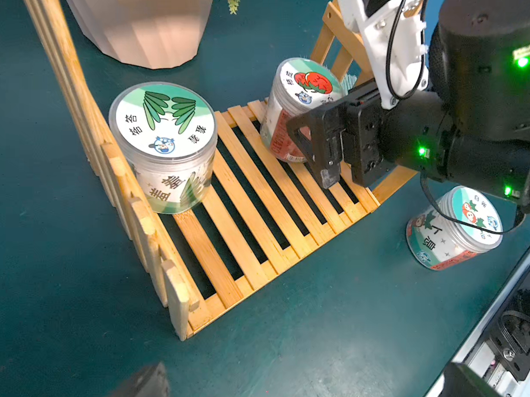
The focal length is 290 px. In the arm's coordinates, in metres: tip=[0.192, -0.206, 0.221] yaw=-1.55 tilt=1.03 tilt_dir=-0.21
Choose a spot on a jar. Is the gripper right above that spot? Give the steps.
Jar: pixel (161, 119)
Going straight down, the gripper lands at: (224, 378)
Offset right in the image: about -0.086 m
Offset up in the image: about 0.172 m
Image right, in the arm's axes = (cos(yaw), sin(yaw)) = (cos(-1.55), sin(-1.55)) = (0.021, -1.000)
Image up, in the arm's axes = (-sin(yaw), cos(yaw)) = (1.000, 0.021)
Move = offset right * image right + offset up * image up = -0.086 * (0.021, -1.000) + 0.172 * (1.000, 0.021) = (0.170, 0.090) m
Target = tip + move = (0.192, -0.206) + (0.170, 0.090) = (0.362, -0.116) m
Distance to move = sqrt(0.170^2 + 0.090^2) = 0.192 m
Lined up (within 0.02 m)? 0.192 >= 0.02, so no
